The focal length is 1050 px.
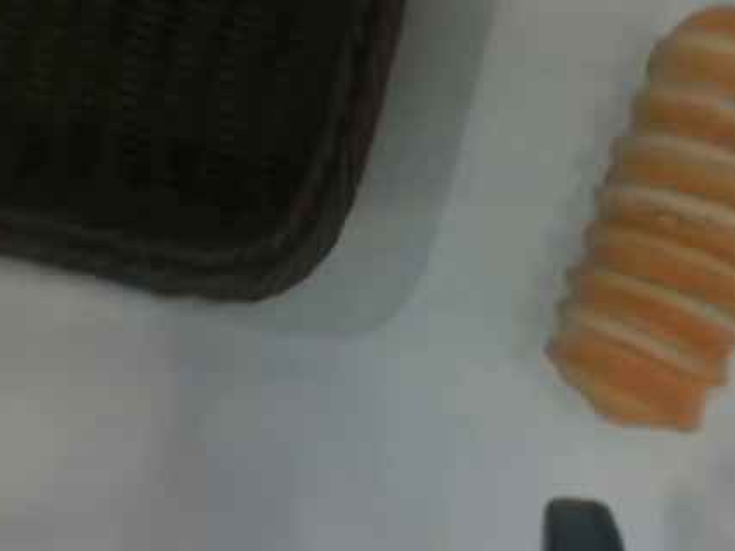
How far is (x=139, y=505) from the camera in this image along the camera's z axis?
0.408 meters

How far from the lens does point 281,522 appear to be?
392mm

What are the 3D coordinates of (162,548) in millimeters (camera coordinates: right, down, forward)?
(-78, 104, 402)

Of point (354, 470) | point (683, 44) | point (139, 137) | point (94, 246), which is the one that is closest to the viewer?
point (94, 246)

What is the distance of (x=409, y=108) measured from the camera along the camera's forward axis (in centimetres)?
41.5

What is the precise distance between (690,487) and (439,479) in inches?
3.46

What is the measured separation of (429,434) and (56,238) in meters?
0.149

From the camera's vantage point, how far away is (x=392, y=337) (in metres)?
0.396

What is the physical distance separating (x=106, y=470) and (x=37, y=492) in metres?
0.030

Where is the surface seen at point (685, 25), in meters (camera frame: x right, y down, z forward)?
(0.110, -0.087, 0.365)

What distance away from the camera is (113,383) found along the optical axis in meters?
0.422

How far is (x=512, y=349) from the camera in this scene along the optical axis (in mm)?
383

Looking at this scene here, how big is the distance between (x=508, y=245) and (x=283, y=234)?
0.341 feet

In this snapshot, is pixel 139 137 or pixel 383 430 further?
pixel 139 137

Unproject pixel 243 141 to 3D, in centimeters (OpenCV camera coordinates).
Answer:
(-4.9, -5.3, 42.5)

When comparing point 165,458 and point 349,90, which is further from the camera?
point 165,458

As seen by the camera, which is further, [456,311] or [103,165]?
[103,165]

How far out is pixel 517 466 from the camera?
0.373 m

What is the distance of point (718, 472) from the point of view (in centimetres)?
35.5

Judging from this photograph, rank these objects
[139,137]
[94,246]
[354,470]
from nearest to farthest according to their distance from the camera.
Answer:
[94,246] < [354,470] < [139,137]

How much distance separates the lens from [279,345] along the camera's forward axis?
40.7cm

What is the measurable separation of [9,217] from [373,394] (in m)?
0.143

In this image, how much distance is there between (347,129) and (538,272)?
96 millimetres
